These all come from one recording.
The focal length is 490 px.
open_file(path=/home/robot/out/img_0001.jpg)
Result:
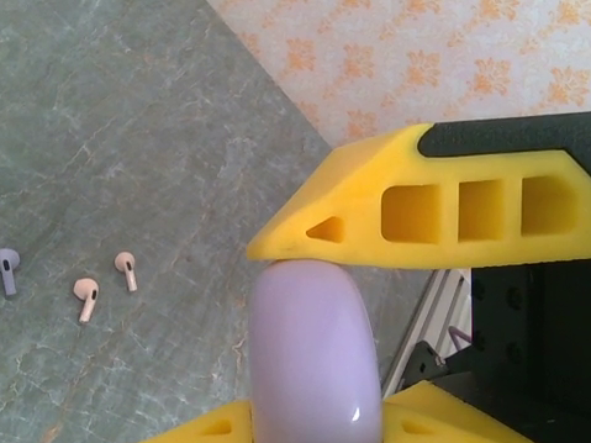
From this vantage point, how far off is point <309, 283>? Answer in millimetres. 76 millimeters
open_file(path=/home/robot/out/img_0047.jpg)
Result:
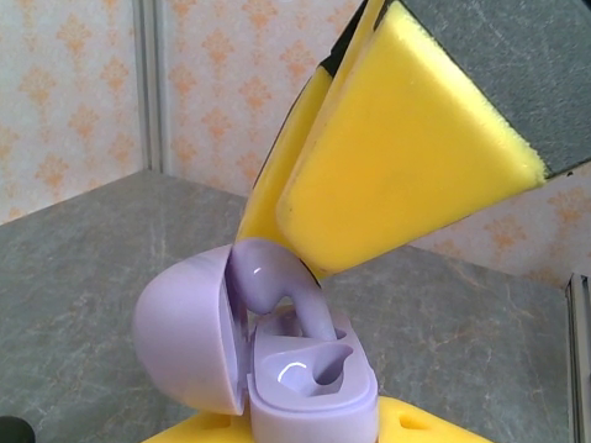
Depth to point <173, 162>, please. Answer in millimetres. 922 millimeters
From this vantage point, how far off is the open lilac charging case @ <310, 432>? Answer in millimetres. 65 millimeters
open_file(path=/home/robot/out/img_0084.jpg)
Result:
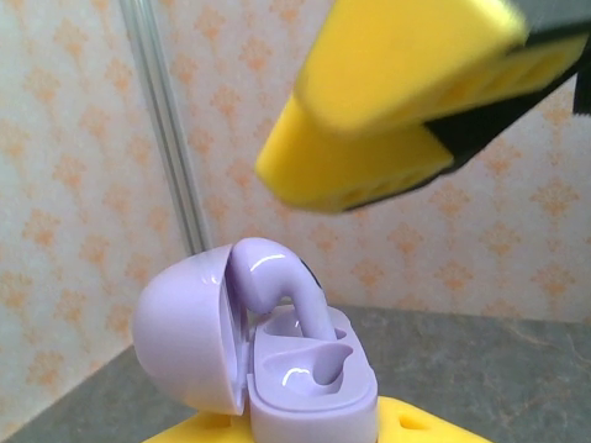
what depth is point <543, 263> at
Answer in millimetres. 679 millimeters
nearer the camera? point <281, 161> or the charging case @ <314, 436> the charging case @ <314, 436>
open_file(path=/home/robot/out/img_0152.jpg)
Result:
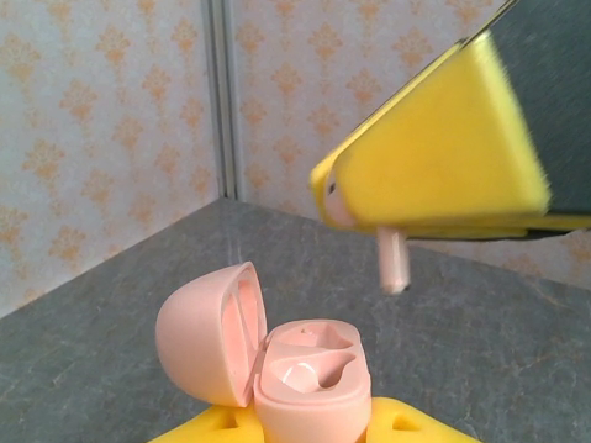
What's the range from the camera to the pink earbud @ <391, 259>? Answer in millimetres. 103 millimeters
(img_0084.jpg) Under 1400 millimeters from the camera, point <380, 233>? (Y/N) Y
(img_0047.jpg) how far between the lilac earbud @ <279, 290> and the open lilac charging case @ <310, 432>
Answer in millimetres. 31 millimeters
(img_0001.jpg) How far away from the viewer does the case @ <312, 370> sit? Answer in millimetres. 66 millimeters
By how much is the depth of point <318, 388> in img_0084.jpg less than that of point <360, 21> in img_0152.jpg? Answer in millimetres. 651 millimeters
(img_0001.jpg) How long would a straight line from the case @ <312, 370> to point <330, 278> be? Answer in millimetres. 17 millimeters
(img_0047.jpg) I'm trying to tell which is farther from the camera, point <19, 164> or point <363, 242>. point <19, 164>
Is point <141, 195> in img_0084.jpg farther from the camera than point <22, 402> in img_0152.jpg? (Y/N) Y
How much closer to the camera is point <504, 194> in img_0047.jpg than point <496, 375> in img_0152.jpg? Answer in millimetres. 428 millimeters
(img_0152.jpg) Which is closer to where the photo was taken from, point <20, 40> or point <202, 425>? point <202, 425>
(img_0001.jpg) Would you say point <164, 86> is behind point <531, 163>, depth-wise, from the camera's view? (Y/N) Y
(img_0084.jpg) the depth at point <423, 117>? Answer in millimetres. 102 millimeters
